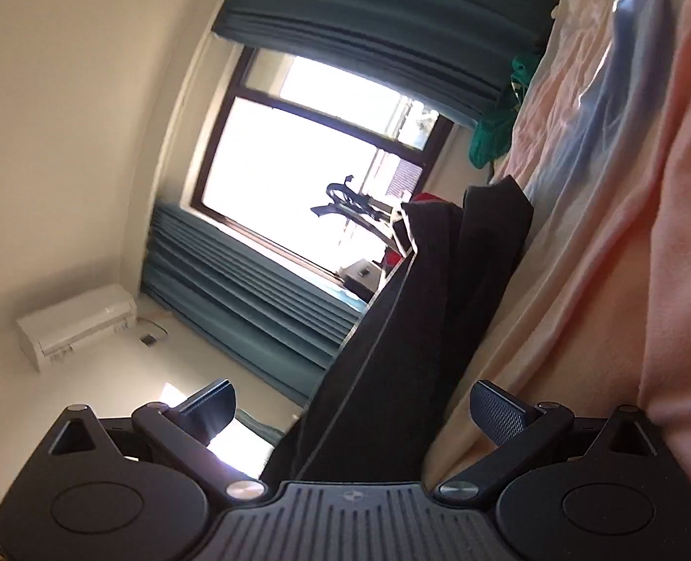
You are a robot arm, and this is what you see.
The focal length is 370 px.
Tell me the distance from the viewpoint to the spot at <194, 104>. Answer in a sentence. In camera coordinates, the spot at <194, 104> has a depth of 2.07 m.
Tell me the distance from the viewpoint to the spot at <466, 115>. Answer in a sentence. In camera coordinates, the spot at <466, 115> has a depth of 1.51 m.
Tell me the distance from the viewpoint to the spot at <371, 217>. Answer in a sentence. In camera coordinates, the spot at <371, 217> has a depth of 1.34 m.
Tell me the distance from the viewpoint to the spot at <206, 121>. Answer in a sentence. In camera coordinates, the spot at <206, 121> has a depth of 2.11 m.
